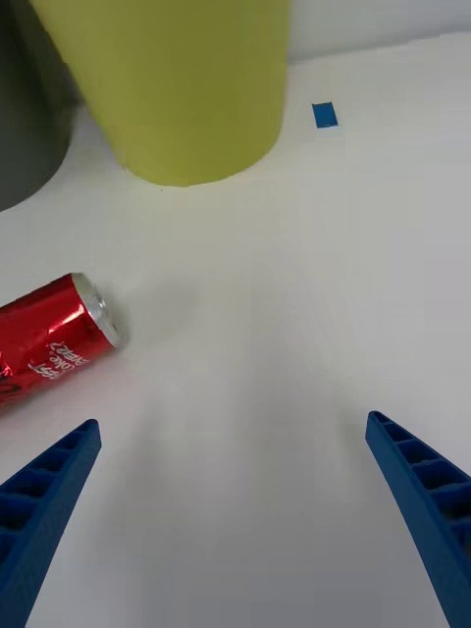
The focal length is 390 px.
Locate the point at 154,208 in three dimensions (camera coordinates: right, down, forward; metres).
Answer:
(-0.065, -0.087, 0.314)

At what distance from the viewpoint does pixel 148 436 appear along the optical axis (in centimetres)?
21.6

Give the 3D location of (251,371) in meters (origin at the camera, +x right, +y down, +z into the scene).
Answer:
(0.010, 0.034, 0.229)

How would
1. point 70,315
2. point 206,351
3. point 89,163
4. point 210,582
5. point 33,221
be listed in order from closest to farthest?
point 210,582 → point 70,315 → point 206,351 → point 33,221 → point 89,163

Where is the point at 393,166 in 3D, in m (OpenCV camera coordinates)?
(0.127, -0.118, 0.303)

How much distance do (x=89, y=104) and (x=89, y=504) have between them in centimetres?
27.8

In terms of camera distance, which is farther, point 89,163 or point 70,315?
point 89,163

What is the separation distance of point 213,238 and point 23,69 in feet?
0.69

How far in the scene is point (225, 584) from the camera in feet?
0.58

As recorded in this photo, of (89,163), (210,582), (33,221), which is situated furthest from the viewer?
(89,163)

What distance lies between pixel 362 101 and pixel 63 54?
25.4cm

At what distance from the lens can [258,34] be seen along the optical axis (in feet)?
0.80

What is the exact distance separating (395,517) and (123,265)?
0.763 ft

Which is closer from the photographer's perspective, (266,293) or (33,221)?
(266,293)

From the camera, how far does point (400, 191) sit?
0.29 m

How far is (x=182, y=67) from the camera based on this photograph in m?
0.24

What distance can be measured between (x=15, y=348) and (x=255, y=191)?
8.13 inches

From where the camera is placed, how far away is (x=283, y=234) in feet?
0.92

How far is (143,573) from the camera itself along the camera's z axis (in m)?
0.18

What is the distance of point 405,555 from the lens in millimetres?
172

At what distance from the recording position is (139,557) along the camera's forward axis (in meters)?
0.19

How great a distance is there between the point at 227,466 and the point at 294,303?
4.24 inches

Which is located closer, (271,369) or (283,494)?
(283,494)
